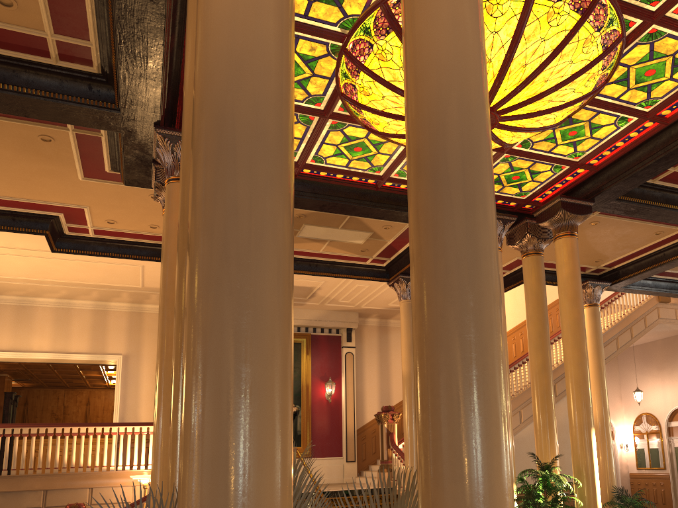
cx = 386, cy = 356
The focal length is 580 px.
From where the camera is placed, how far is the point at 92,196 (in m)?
8.72

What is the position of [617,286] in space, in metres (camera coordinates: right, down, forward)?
(5.44, -1.63, 13.48)

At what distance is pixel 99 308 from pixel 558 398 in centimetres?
1192

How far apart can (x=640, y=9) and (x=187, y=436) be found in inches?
230

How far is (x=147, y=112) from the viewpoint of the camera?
6.22m

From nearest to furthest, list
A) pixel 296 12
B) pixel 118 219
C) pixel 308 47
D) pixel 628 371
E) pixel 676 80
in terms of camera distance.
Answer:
pixel 296 12, pixel 308 47, pixel 676 80, pixel 118 219, pixel 628 371

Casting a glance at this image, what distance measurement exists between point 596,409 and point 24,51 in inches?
455

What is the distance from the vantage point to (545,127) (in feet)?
21.8

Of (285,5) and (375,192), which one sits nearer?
(285,5)

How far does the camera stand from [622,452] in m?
20.2

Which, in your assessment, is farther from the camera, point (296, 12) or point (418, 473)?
point (296, 12)

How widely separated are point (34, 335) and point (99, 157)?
26.5 feet

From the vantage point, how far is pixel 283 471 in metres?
1.76

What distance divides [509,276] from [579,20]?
8.23 meters

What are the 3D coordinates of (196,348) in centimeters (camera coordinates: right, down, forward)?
(-57, -3, 176)

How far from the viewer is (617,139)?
7.56m

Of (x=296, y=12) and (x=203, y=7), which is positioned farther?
(x=296, y=12)

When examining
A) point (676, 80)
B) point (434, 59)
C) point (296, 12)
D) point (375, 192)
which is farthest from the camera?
point (375, 192)

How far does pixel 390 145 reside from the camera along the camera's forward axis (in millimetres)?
7575

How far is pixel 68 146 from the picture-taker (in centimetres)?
735

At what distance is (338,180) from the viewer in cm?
844

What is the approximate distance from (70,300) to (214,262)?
14.5 m

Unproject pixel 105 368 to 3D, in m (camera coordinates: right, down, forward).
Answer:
(-7.40, 0.31, 15.30)
